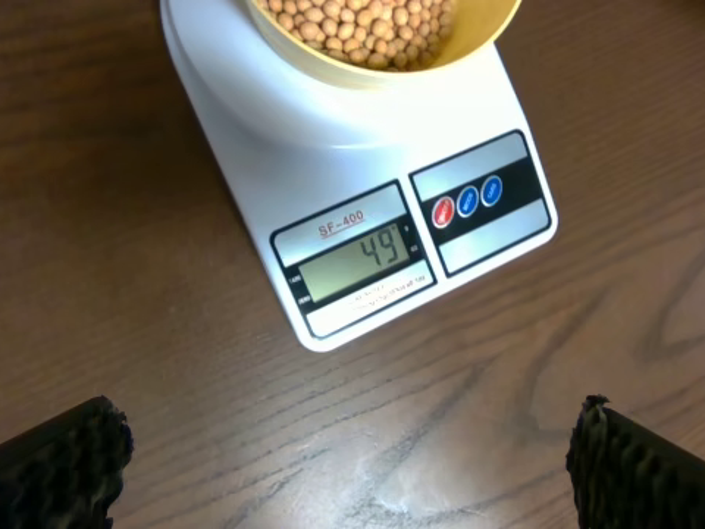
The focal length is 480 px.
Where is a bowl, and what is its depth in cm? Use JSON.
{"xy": [372, 80], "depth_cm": 16.8}
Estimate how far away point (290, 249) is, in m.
0.218
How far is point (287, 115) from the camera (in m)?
0.204
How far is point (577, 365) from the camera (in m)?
0.271
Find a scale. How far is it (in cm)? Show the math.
Pixel: (388, 182)
Endpoints: (228, 183), (500, 62)
Apparent size = sqrt((500 - 228)**2 + (183 - 62)**2) = 298 px
Real size ~ 15.0 cm
Distance = focal length * real size / apparent size = 480 * 15.0 / 298 = 24.2 cm
